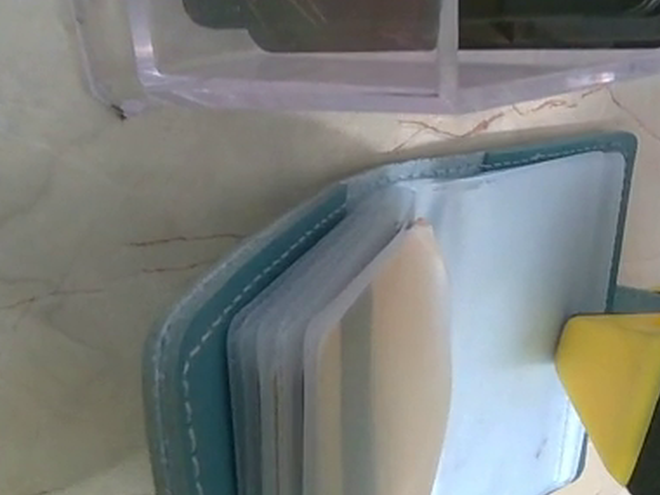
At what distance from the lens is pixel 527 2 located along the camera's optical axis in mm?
72

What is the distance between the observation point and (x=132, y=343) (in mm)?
103

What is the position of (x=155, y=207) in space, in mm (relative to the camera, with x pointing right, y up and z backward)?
(-25, 6, -100)

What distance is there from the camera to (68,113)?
0.089 m

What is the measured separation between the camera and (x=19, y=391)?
0.094m

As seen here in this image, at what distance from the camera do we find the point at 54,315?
95mm

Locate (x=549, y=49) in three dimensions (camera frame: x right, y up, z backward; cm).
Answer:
(2.5, 2.2, -7.7)

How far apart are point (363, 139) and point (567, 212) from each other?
65 millimetres

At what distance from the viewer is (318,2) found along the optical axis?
7.9 centimetres

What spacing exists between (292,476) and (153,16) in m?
0.062

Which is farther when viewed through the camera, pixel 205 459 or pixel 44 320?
pixel 44 320

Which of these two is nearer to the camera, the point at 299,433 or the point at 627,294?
the point at 299,433

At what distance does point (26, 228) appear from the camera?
90 mm

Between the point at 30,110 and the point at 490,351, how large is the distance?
109 mm

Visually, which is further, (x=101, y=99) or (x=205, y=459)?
(x=101, y=99)

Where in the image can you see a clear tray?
(287,89)

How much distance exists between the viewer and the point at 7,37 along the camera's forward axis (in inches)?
3.27
